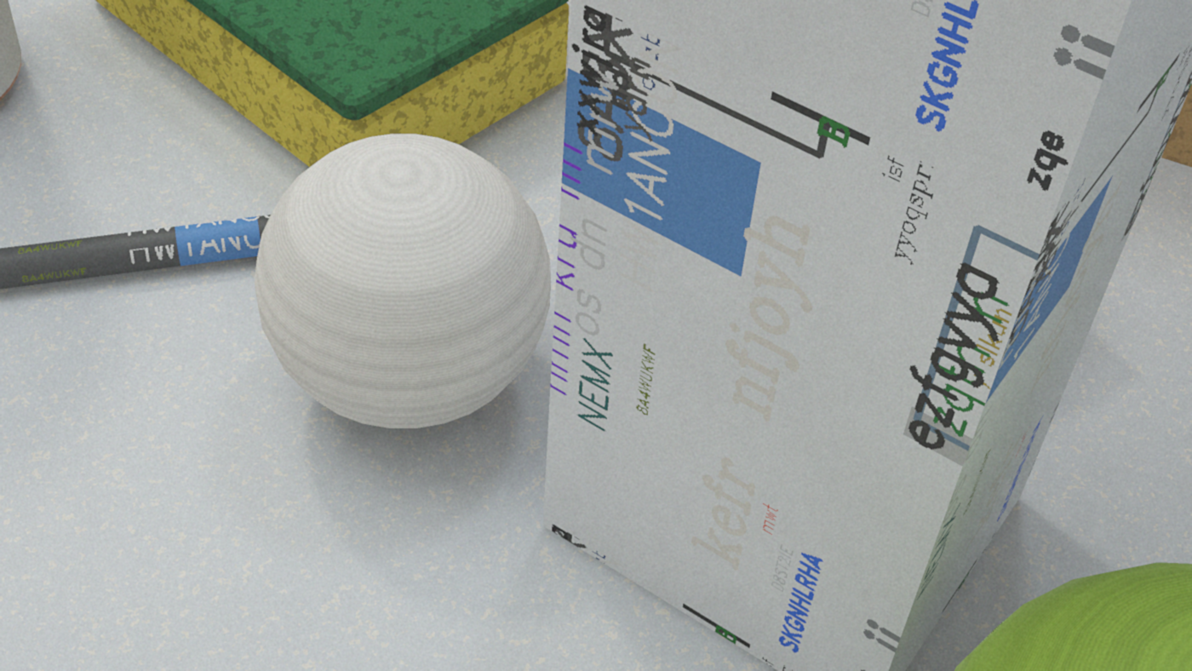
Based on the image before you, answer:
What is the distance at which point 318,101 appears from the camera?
0.36 metres

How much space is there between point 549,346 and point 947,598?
9.9cm

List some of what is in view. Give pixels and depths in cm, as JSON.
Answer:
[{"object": "ball", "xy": [403, 281], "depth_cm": 28.7}]

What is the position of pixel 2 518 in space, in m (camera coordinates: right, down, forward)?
(-0.112, 0.034, 0.307)

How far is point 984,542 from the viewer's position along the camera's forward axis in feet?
1.01

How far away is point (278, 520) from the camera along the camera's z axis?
0.31 m

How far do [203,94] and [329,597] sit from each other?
149 mm

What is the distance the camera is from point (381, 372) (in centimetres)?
29.2

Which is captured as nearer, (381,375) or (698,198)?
(698,198)

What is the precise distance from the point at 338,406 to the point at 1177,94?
0.513ft

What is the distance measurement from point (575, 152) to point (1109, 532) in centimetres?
14.6

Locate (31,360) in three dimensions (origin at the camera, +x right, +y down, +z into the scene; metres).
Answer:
(-0.116, 0.005, 0.333)

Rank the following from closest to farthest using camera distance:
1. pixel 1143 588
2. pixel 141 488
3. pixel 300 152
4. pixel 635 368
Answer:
pixel 1143 588, pixel 635 368, pixel 141 488, pixel 300 152

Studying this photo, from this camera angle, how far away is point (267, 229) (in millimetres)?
304

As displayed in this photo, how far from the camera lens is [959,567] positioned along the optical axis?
29.0cm

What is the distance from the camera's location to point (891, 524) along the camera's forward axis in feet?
0.82

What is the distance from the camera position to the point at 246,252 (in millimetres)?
352

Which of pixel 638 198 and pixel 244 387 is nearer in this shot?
pixel 638 198
